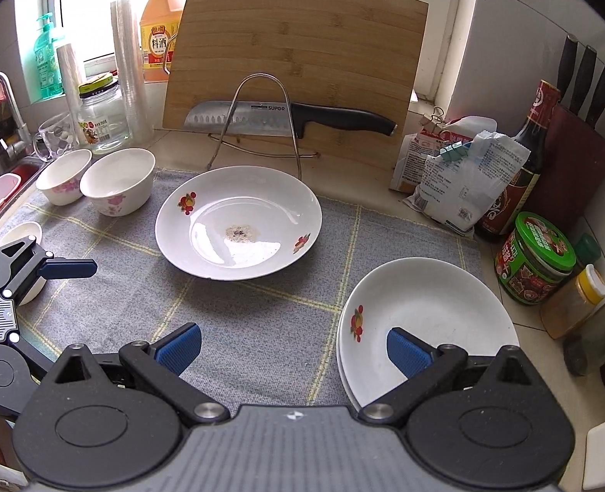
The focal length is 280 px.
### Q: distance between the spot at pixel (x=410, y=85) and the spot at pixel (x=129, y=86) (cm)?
45.2 centimetres

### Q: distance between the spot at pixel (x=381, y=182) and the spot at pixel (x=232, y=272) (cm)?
27.3 centimetres

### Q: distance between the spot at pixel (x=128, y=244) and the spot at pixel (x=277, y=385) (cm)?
23.5 centimetres

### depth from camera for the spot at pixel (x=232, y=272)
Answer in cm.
26.6 centimetres

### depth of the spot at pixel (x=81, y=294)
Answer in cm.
24.3 centimetres

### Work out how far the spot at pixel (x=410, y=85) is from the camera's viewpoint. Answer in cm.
30.1 centimetres

